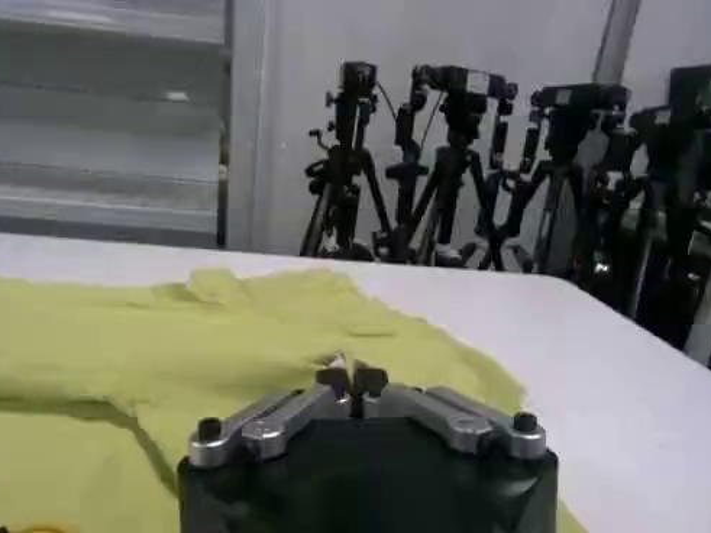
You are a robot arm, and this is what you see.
Operator: At what distance from the camera does the fabric at (87, 362) appear?
Robot: 27.4 cm.
Operator: Let me know the depth of the spot at (587, 178).
Robot: 118.2 cm.
Operator: Can you tell how far the spot at (28, 293) is from the camera?
Robot: 35.1 cm.
Operator: Can you measure the spot at (517, 345) to the fabric at (87, 362)?
Robot: 30.2 cm.
Operator: Between the spot at (614, 416) and the spot at (517, 345), how much farther out is the latter?
Robot: 8.5 cm.
Operator: The spot at (13, 207): more than 50 cm from the lens or not? Return a boolean.
Robot: True
